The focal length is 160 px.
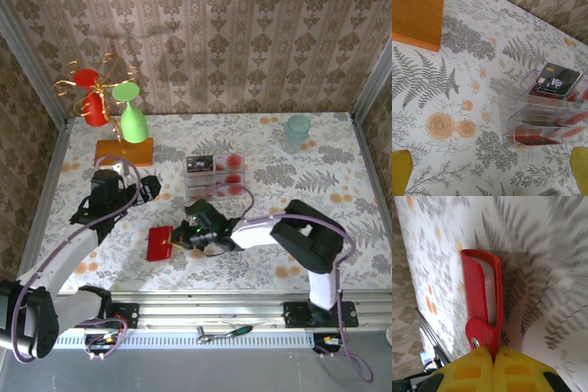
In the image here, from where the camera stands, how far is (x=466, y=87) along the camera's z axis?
11.05 inches

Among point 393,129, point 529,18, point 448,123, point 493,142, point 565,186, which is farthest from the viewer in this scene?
point 529,18

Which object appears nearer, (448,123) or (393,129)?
(393,129)

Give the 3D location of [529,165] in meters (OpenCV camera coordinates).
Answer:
(0.073, 0.123, 0.290)

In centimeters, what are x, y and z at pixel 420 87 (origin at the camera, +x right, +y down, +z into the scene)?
(-10.5, -1.6, 23.9)

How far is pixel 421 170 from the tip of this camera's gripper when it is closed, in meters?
0.151

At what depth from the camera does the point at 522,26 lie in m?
0.447

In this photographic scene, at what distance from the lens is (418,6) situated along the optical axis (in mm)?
269

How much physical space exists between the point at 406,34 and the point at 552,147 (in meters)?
0.343

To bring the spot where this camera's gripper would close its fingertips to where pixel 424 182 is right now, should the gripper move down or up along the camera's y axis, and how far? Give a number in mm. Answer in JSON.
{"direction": "down", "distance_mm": 72}

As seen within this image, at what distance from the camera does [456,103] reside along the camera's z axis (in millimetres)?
260

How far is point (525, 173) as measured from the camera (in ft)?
0.917

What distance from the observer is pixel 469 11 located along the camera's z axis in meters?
0.356

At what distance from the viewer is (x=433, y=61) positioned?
26.5cm

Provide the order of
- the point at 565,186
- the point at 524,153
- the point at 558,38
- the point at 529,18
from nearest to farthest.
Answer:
the point at 524,153
the point at 565,186
the point at 529,18
the point at 558,38

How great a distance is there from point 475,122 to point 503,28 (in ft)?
0.845

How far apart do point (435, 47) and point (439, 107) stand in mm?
102

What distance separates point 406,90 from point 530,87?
18.4 centimetres

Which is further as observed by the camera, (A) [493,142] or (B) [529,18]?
(B) [529,18]

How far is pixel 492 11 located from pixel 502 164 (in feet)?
1.171

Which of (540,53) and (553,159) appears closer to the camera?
(553,159)

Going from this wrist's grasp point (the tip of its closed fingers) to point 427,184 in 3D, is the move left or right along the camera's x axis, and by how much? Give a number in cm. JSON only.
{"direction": "left", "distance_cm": 8.0}

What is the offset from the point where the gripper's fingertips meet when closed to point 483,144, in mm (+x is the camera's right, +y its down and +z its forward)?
(-11, 42, 165)

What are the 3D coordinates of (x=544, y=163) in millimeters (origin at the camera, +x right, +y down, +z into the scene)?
(106, 127, 310)

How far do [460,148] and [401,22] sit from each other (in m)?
0.214

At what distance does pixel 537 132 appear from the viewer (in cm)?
30.1

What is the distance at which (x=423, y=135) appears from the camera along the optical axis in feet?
0.713
